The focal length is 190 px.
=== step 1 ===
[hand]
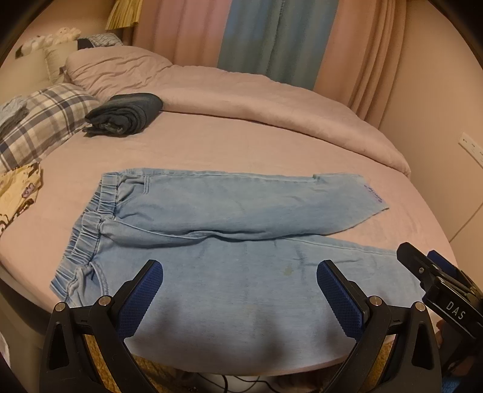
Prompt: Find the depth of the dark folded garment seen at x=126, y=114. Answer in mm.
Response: about 411 mm

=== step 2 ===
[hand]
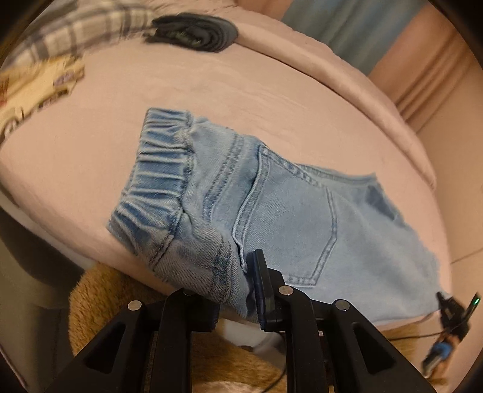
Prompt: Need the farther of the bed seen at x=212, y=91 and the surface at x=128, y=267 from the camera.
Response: the bed seen at x=212, y=91

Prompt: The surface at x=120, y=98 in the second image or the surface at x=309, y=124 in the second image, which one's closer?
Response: the surface at x=120, y=98 in the second image

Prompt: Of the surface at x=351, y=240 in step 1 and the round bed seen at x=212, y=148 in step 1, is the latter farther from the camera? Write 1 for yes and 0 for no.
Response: 1

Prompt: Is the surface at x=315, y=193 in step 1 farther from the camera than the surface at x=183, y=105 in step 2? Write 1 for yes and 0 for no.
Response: 1

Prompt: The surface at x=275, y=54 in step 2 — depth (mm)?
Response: about 471 mm

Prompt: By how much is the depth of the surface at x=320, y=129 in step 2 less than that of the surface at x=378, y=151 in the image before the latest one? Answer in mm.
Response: 351 mm

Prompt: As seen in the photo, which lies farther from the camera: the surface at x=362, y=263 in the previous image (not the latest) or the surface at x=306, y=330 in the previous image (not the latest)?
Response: the surface at x=362, y=263 in the previous image (not the latest)

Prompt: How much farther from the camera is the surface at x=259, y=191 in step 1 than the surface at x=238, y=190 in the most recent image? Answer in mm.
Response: 212 mm

